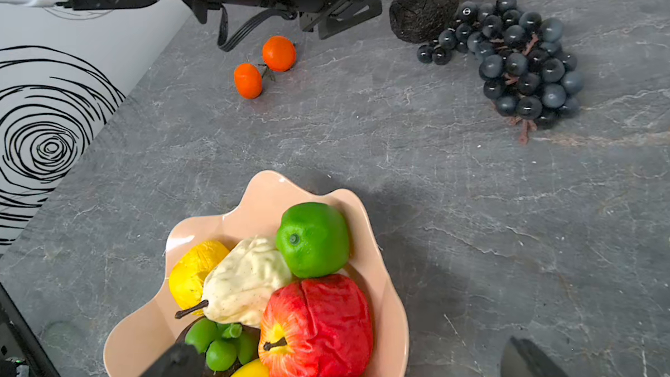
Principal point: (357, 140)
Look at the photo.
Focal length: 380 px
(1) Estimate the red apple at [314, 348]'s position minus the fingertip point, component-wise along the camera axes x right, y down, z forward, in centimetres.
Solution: -1.9, 6.1, 12.4
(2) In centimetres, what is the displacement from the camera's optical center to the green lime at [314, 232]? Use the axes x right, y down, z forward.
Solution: -2.3, 5.5, 24.7
